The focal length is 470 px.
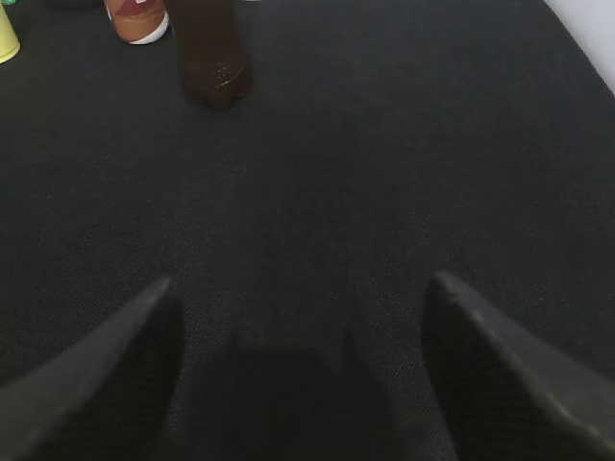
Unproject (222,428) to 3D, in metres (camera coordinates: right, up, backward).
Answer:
(-0.034, -0.083, -0.183)

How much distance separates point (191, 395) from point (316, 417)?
0.167ft

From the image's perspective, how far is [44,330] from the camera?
20.8 cm

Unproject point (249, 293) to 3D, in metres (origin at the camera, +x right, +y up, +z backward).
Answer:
(-0.028, -0.037, -0.218)

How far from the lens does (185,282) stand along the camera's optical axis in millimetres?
221

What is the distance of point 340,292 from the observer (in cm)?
21.7

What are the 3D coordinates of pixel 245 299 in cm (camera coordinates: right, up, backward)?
(-2.9, -3.9, -21.6)

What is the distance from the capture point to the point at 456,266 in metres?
0.223

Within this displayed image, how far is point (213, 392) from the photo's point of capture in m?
0.191

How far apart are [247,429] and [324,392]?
0.107 ft

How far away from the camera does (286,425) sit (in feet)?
0.598

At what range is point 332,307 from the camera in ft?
0.697

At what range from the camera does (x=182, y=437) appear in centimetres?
18.1

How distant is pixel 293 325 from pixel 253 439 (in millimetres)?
48

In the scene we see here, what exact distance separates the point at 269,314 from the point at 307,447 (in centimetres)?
5.7

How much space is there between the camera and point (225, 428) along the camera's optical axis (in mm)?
183
